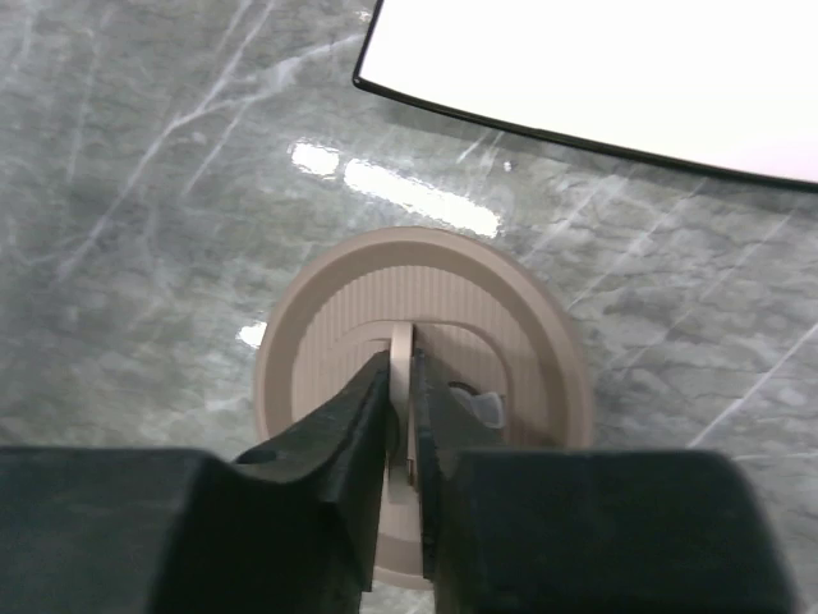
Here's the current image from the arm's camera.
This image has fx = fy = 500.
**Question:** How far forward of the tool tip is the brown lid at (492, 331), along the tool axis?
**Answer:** Estimated 1.6 cm.

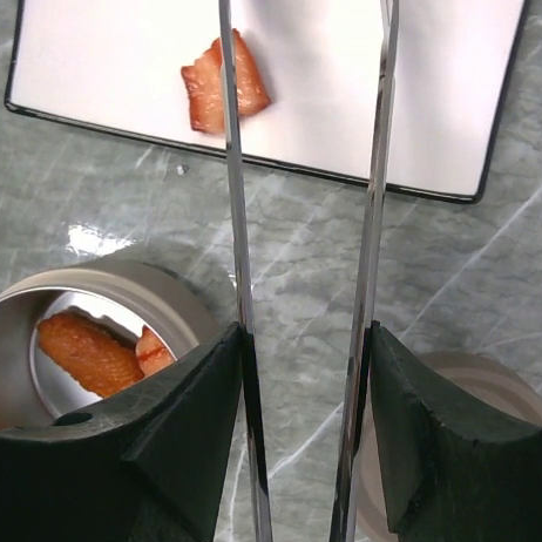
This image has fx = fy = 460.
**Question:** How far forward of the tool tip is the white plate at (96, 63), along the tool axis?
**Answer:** Estimated 12.0 cm.

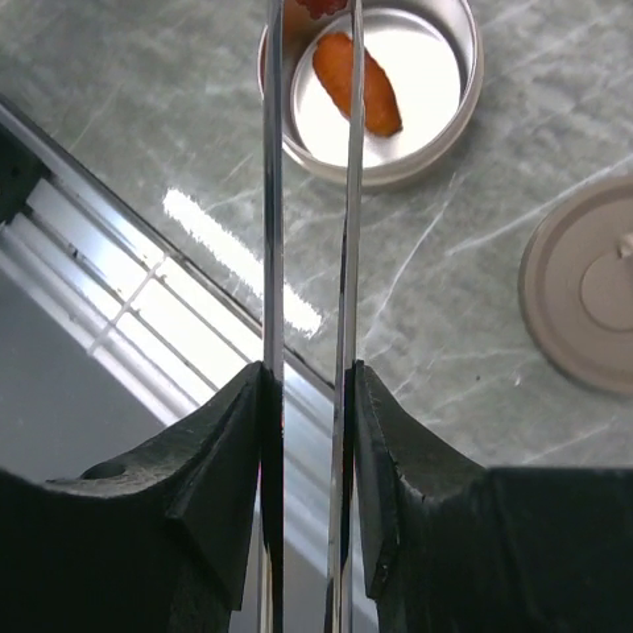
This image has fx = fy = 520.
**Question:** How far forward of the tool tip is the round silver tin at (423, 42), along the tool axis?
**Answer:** Estimated 22.7 cm.

